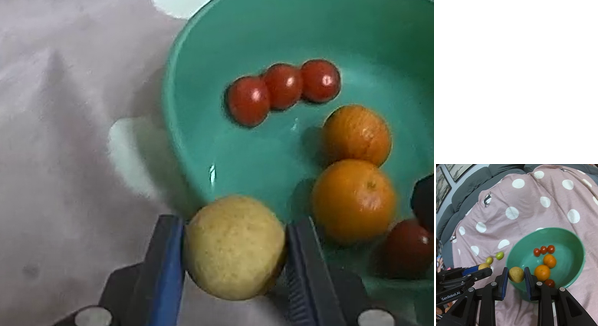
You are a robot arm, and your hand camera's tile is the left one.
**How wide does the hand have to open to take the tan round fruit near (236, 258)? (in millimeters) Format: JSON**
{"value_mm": 24}

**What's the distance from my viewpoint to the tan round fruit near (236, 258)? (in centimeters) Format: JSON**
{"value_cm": 10.3}

